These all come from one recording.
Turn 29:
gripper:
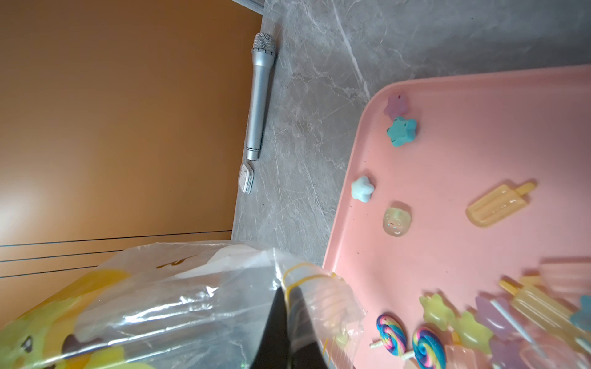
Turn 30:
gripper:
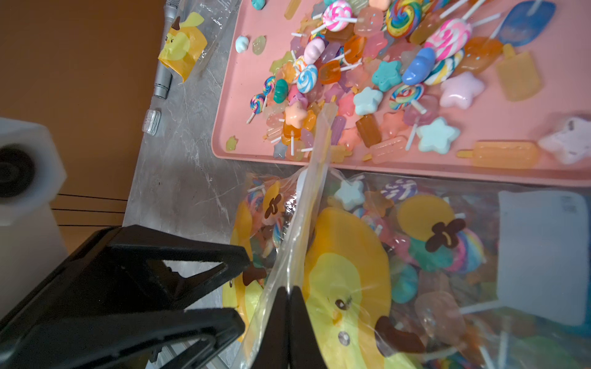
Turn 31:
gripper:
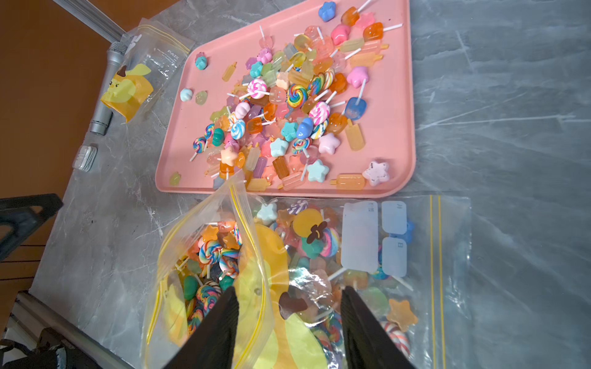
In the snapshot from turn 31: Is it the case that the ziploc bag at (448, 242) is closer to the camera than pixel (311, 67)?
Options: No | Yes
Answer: Yes
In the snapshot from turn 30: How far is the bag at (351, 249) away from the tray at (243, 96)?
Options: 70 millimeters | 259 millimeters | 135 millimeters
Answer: 259 millimeters
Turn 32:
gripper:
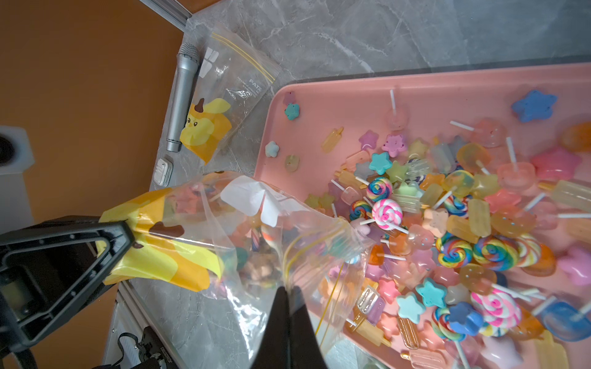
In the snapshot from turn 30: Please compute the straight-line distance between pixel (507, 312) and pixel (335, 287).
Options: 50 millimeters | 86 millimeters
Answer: 86 millimeters
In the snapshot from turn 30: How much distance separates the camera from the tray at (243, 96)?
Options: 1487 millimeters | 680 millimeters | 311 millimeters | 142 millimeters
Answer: 311 millimeters
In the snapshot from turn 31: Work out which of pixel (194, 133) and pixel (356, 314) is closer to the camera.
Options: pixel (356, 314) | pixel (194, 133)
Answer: pixel (356, 314)
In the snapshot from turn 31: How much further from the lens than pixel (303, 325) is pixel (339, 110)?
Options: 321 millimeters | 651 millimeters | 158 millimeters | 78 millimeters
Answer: 78 millimeters
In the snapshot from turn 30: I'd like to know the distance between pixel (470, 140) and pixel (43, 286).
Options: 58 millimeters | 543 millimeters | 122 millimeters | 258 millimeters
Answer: 258 millimeters
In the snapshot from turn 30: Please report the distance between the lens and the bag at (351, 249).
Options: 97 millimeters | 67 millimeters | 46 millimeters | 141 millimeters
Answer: 141 millimeters
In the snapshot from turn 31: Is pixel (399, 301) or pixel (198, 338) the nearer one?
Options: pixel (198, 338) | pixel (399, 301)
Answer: pixel (198, 338)
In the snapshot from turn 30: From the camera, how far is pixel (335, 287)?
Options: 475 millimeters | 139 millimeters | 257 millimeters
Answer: 139 millimeters
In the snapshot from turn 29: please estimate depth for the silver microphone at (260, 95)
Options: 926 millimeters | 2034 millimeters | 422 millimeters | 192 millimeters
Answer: 422 millimeters
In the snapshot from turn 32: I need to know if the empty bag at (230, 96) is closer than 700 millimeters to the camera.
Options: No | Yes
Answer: Yes
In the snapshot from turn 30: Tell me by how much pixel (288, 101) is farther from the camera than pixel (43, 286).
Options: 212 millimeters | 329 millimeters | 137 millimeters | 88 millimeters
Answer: 137 millimeters
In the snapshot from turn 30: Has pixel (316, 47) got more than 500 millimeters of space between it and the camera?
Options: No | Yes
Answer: No
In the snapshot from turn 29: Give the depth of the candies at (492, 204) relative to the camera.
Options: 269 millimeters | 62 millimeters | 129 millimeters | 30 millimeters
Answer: 129 millimeters
